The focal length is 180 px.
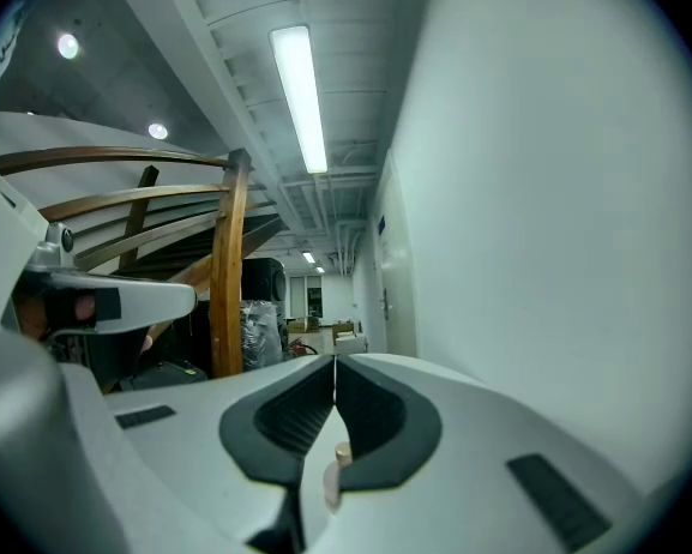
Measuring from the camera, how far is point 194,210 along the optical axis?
73.76 inches

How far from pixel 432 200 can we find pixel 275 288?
6.390 feet

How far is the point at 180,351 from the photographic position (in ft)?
3.190

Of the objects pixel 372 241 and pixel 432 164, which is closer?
pixel 432 164

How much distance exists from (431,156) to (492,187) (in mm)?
357

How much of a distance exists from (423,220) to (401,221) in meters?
0.296

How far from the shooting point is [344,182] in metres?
1.594

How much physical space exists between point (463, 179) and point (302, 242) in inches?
111.77

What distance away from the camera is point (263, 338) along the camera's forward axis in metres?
1.358

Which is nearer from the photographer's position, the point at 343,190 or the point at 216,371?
the point at 216,371

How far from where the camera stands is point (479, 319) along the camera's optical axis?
1.572 feet

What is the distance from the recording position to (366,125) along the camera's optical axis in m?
1.152

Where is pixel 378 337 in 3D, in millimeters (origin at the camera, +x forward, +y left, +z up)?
(2107, -387, -722)

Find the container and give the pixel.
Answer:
(335, 474)

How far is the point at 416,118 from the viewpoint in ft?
2.069

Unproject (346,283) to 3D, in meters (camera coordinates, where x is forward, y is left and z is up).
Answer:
(3.953, -0.001, -0.146)

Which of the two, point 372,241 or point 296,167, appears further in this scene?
point 372,241

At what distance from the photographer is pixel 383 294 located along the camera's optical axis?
1703mm
